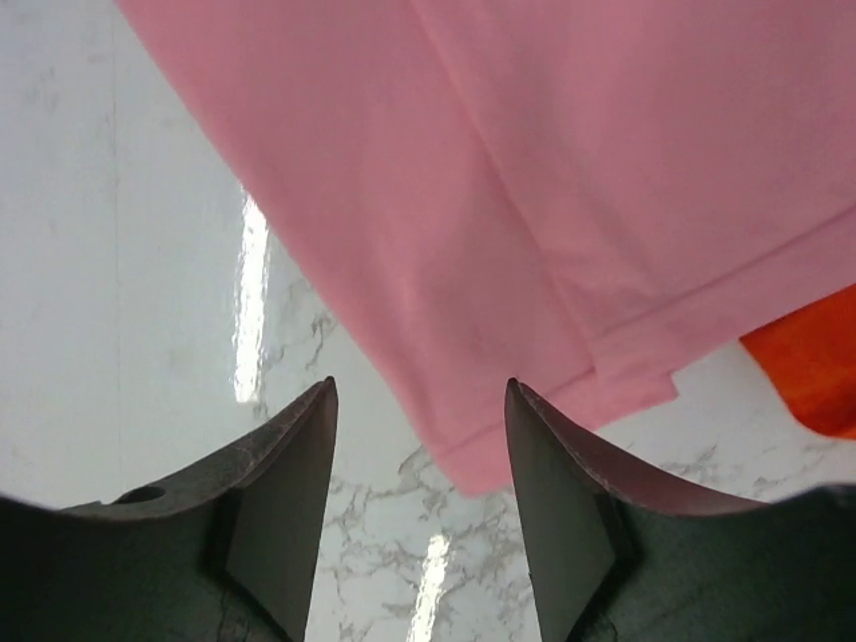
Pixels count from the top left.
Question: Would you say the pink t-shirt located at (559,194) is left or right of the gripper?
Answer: Right.

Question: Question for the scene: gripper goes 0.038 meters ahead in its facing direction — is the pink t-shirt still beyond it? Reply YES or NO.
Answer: YES.

